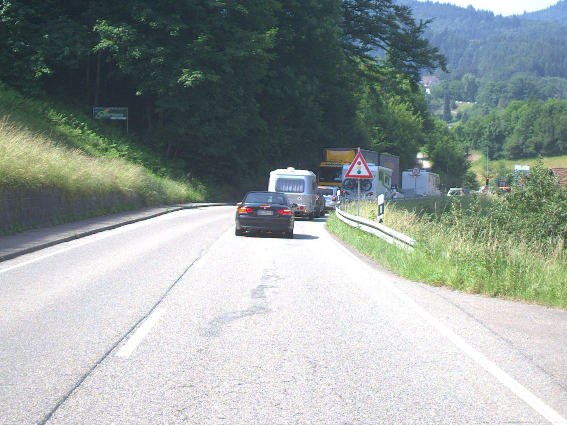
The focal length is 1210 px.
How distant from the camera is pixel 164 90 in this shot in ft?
229

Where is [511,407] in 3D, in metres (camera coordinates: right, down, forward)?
(1.60, 1.36, 8.51)

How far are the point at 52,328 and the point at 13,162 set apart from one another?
19032 mm

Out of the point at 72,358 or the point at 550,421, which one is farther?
the point at 72,358

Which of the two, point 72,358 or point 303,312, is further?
point 303,312

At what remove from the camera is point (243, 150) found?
74.3m

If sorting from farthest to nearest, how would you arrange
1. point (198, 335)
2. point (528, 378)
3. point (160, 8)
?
point (160, 8), point (198, 335), point (528, 378)

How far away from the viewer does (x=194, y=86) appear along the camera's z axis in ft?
230

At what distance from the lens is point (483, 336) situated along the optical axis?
12567 mm

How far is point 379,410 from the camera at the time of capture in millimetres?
8391

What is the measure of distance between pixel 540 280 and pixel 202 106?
56018 millimetres

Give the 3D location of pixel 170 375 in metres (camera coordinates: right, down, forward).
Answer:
(-0.90, 1.29, 9.70)

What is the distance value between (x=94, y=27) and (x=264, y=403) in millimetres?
64771

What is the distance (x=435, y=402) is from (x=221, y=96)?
65.2 meters

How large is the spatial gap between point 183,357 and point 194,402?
2.18 meters

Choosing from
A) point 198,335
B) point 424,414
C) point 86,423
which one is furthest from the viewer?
point 198,335

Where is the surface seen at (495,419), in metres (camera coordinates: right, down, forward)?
(1.41, 1.36, 8.06)

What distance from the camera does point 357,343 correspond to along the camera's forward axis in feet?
38.8

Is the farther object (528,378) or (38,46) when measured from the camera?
(38,46)

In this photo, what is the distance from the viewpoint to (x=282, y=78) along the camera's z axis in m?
79.6

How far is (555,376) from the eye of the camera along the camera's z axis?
32.7ft

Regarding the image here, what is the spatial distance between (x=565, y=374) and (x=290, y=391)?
8.73 ft

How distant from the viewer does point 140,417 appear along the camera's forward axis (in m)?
7.95
